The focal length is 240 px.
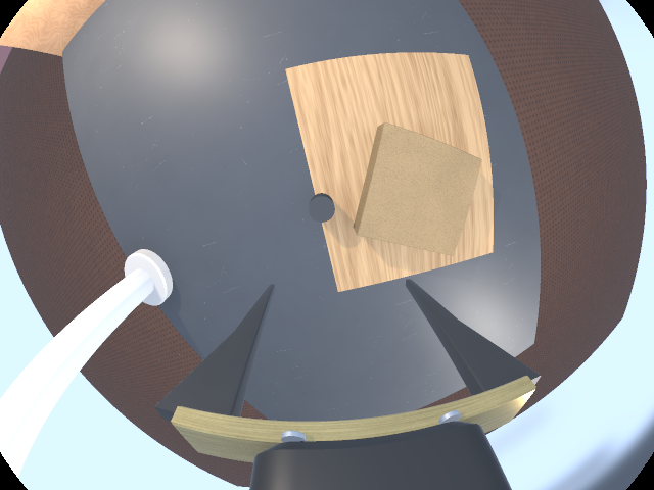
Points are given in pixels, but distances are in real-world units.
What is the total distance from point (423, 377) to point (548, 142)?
6.036 feet

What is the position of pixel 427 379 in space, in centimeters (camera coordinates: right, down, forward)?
(19.9, 26.5, 39.6)

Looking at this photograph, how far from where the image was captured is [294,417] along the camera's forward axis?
427mm

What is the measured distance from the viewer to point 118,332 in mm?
1534

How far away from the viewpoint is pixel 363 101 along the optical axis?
0.791 feet

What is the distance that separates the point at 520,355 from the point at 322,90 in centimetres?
287.8

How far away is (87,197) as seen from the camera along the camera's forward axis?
3.710ft

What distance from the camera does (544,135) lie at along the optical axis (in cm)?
107.2

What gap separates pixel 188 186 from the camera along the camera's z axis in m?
0.267

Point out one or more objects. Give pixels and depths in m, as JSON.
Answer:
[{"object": "box", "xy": [416, 191], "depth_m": 0.242}, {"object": "cap", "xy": [321, 207], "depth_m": 0.254}]

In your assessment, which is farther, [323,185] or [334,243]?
[334,243]

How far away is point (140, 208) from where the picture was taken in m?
0.272

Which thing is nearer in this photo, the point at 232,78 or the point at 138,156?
the point at 232,78

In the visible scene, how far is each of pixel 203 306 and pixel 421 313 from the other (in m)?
0.332

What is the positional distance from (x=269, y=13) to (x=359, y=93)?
0.163m

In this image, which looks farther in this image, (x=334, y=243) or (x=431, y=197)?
(x=334, y=243)

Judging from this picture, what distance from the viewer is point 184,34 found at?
0.635 feet

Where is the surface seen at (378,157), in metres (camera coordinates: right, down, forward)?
(0.052, -0.089, 0.230)
